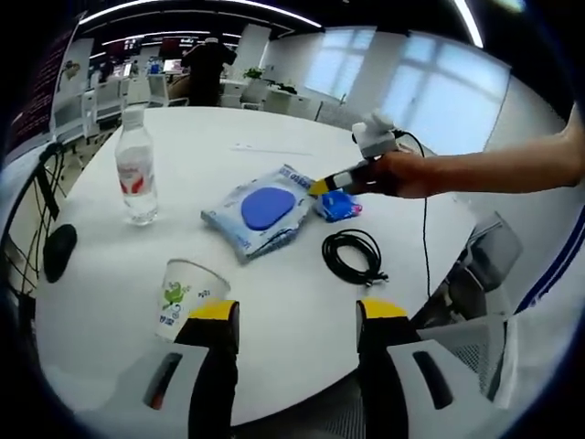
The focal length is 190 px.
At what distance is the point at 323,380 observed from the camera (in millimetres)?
158

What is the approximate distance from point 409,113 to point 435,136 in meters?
0.512

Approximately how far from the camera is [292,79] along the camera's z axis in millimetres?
3995

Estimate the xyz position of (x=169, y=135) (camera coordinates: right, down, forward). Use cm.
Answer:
(-40.7, -26.0, 47.1)

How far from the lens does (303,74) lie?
3680mm

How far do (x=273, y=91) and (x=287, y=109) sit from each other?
1.338ft

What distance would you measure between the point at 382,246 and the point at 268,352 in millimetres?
306

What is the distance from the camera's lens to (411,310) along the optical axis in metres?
0.266

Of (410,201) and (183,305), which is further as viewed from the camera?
(410,201)

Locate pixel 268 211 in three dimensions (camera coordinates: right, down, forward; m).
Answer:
(-0.048, -0.010, 0.310)

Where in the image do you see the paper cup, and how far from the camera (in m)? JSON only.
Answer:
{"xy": [186, 298], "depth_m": 0.137}

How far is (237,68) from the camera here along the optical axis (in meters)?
3.991

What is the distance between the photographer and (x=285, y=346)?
0.182 m

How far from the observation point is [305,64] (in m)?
3.573

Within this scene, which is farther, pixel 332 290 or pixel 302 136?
pixel 302 136

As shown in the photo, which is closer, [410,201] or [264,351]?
[264,351]

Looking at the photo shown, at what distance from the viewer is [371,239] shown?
1.156ft

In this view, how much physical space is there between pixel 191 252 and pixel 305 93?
14.699ft
